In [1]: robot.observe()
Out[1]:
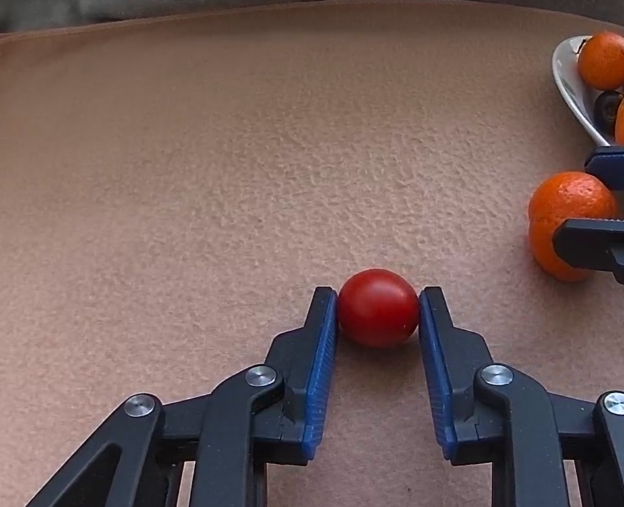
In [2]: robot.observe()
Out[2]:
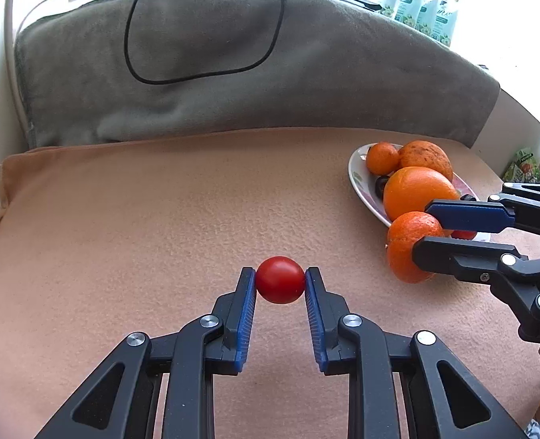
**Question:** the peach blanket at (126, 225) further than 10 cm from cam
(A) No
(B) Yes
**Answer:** (B) Yes

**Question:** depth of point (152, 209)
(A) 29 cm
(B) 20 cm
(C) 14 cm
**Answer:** (B) 20 cm

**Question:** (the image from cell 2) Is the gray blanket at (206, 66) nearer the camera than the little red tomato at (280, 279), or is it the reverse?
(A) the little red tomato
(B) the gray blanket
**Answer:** (A) the little red tomato

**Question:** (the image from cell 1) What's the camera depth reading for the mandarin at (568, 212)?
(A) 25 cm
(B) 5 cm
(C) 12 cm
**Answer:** (C) 12 cm

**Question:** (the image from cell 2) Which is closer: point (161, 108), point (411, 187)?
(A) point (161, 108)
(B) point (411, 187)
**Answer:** (B) point (411, 187)

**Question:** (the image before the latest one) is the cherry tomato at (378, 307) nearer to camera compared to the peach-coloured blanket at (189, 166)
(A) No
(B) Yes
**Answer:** (B) Yes

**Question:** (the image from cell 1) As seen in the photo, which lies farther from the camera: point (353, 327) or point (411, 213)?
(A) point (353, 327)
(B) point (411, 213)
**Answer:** (B) point (411, 213)

